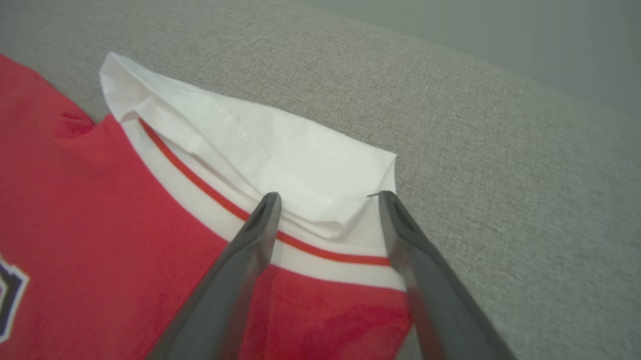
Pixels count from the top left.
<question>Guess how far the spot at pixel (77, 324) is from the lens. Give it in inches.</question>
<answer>roughly 3.2 in</answer>
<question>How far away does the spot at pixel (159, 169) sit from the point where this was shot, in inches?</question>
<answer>roughly 4.5 in</answer>
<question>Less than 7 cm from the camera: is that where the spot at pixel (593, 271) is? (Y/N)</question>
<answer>N</answer>
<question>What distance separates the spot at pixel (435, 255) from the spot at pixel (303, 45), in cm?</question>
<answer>roughly 16.5 cm</answer>
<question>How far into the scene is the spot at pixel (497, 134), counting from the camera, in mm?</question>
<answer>roughly 142 mm</answer>
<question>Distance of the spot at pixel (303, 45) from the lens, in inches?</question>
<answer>roughly 7.0 in</answer>
